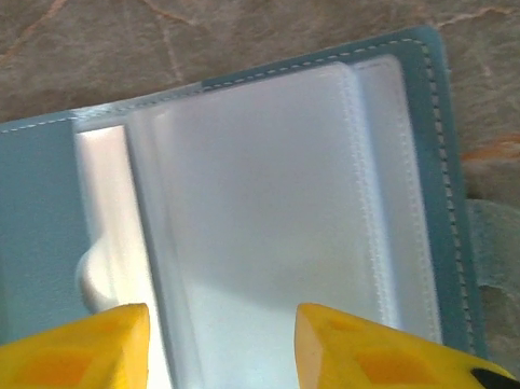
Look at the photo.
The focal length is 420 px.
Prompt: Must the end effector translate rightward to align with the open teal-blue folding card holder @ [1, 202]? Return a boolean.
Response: False

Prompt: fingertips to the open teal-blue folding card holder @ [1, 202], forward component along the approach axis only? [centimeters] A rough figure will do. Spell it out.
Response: Four centimetres

